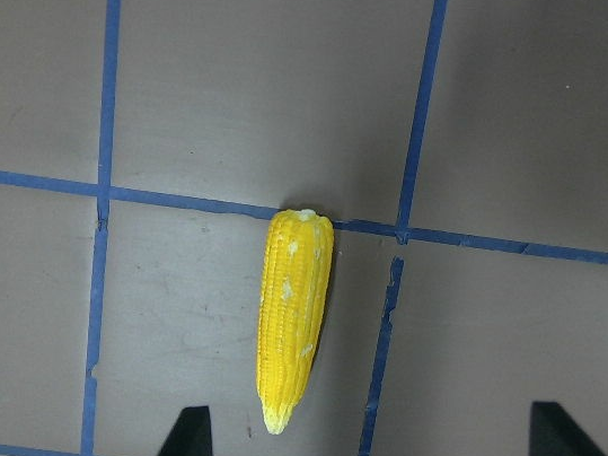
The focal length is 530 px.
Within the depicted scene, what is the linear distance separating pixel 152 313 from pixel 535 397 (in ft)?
1.12

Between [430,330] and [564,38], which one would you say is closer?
[564,38]

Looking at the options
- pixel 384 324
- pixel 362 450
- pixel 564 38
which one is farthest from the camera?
pixel 362 450

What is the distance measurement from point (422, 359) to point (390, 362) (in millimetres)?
28

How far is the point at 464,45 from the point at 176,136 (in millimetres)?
227

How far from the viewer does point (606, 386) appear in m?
0.46

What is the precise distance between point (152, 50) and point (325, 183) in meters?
0.16

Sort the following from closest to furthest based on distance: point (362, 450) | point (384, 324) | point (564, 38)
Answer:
1. point (564, 38)
2. point (384, 324)
3. point (362, 450)

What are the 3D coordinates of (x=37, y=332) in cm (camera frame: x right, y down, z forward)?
(-22.3, 8.8, 45.5)

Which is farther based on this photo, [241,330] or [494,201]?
[241,330]

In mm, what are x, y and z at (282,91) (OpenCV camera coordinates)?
(-16, -102, 399)

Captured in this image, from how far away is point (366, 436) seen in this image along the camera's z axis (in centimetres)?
47.4

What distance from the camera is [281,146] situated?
0.41 m

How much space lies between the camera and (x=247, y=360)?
45.8cm

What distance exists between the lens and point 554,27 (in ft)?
1.25

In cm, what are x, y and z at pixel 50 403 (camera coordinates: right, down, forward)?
(-22.2, 15.4, 47.2)

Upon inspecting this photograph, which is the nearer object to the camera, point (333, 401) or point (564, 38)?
point (564, 38)

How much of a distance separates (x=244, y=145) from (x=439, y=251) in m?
0.18

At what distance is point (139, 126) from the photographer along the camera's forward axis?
0.41 metres

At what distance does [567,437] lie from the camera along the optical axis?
11.7 centimetres

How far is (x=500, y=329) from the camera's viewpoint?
445mm

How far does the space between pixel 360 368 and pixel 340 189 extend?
0.16 m

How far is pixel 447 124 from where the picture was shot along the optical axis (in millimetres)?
402
